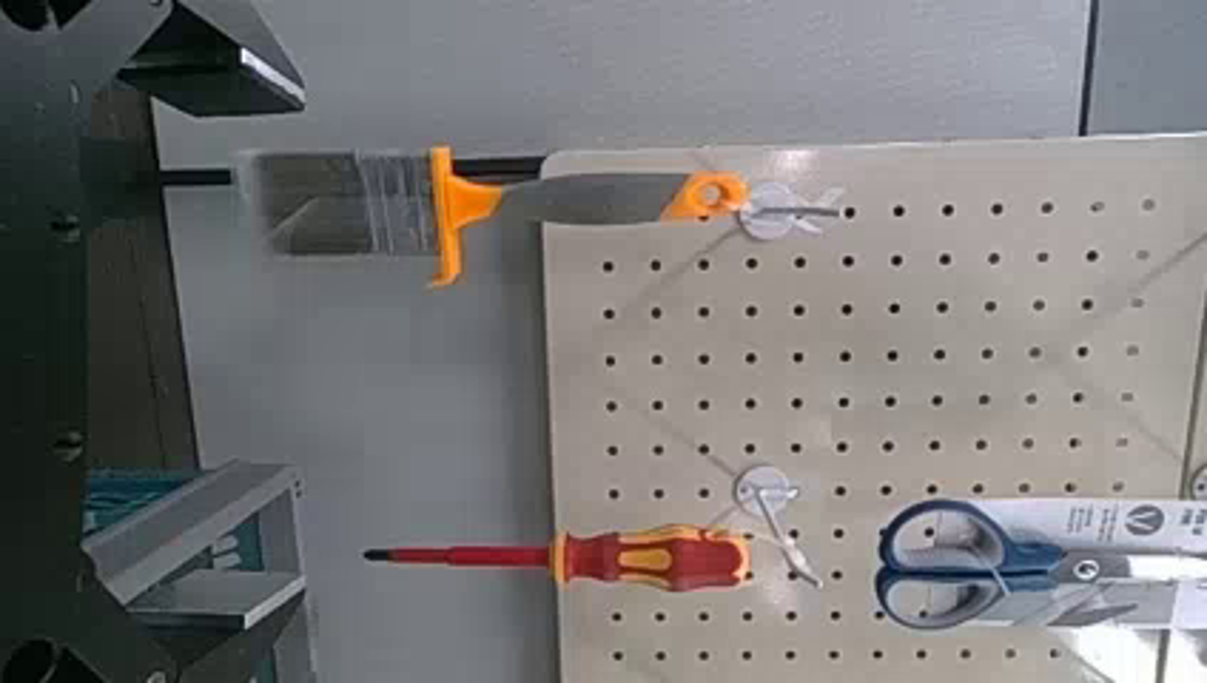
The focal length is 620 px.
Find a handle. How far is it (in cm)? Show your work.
Position in the image: (676, 559)
Endpoints: (553, 557), (747, 557)
Size in pixels = 747 - 553 = 194 px
Physical size: about 9.7 cm
Depth = focal length * physical size / size in pixels = 620 * 9.7 / 194 = 31.0 cm
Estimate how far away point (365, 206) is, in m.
0.269
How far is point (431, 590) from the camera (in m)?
0.446
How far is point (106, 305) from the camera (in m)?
0.369
